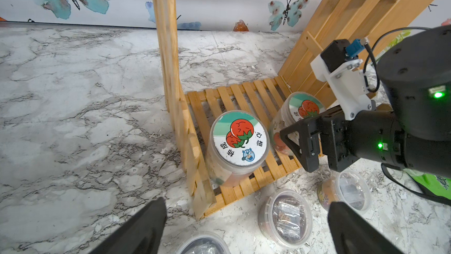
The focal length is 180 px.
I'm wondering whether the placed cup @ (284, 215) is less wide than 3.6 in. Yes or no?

yes

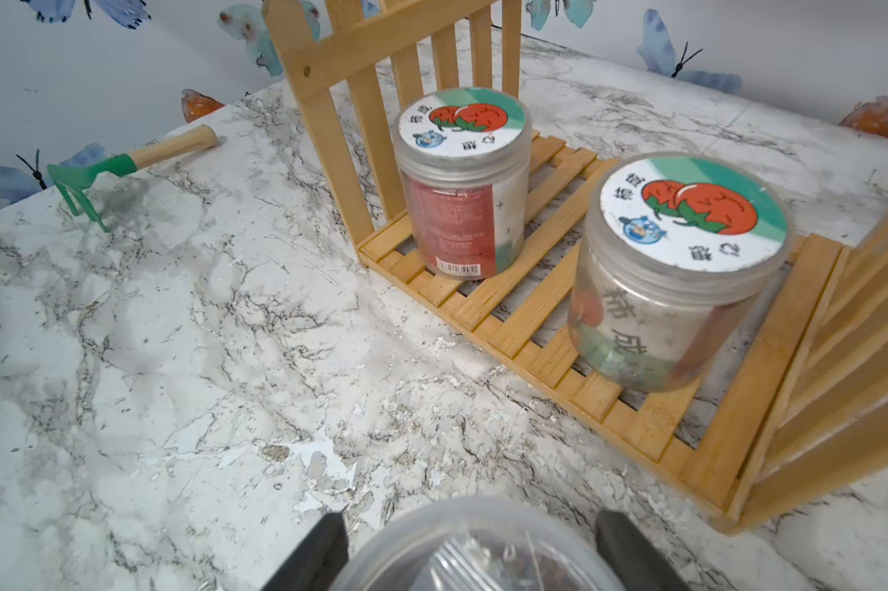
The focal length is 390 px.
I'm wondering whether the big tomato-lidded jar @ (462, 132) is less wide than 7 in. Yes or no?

yes

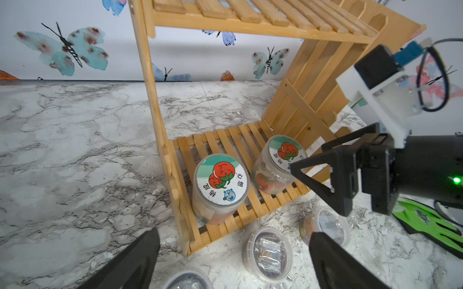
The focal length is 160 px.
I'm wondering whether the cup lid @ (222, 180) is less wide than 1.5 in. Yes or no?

no

